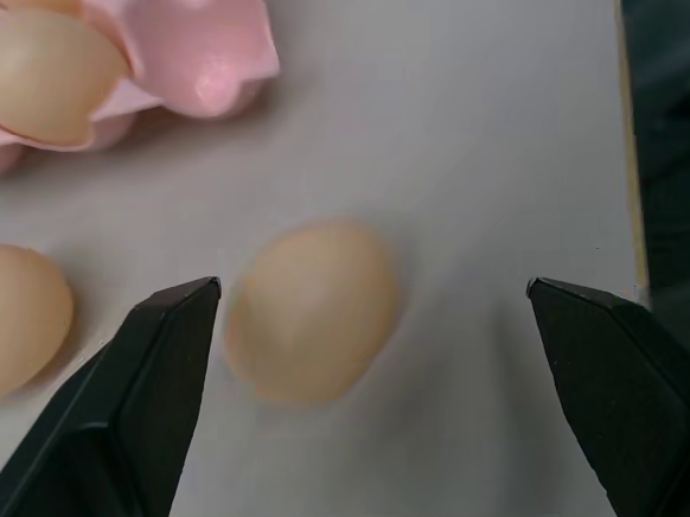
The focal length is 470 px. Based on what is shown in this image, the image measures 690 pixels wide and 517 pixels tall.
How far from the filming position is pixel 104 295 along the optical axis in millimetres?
132

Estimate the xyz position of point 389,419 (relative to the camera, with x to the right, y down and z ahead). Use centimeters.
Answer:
(1.0, 3.8, 11.0)

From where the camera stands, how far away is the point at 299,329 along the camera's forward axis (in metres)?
0.093

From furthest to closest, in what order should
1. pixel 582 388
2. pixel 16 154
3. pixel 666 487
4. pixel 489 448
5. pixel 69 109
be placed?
pixel 16 154
pixel 69 109
pixel 489 448
pixel 582 388
pixel 666 487

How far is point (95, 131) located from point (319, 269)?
8.4 cm

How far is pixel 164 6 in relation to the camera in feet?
0.476

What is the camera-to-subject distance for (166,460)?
0.070 metres

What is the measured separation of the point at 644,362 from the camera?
0.068 metres

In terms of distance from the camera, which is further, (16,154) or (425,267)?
(16,154)

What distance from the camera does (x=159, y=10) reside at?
144 millimetres

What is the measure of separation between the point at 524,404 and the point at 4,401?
0.137m

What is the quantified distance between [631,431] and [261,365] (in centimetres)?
6.6

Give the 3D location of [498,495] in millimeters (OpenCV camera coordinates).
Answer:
(33, 51, 99)

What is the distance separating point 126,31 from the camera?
0.454ft

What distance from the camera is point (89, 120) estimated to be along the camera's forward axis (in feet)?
0.419

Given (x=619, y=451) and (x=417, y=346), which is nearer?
(x=619, y=451)

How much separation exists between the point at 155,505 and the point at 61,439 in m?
0.020

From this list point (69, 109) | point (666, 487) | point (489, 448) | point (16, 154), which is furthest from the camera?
point (16, 154)

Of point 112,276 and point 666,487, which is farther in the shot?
point 112,276

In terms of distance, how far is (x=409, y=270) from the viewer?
126 mm

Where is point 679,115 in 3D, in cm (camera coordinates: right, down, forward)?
(9.6, -4.1, 13.6)

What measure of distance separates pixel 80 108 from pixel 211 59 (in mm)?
47
